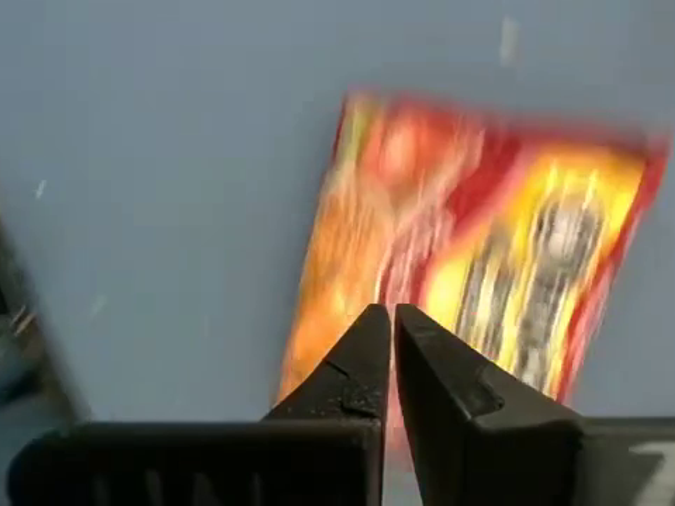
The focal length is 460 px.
Estimate the distance between the camera and the surface at (314,397).
=> 0.064 meters
So is the surface at (349,263) further from the camera than 0.09 meters, would you say?
=> yes
Range to the surface at (197,271)?
=> 0.223 meters
If you measured straight from the surface at (197,271) to the surface at (148,236) with a ruler, what would you get?
=> 0.032 meters
the depth at the surface at (235,380)?
=> 0.219 meters
Find the depth of the surface at (622,274).
=> 0.169 meters
Given the surface at (148,236) and the surface at (664,121), return the one farther from the camera.
=> the surface at (148,236)
Using depth, how far is the surface at (349,263) from the surface at (664,121)?
=> 0.128 meters
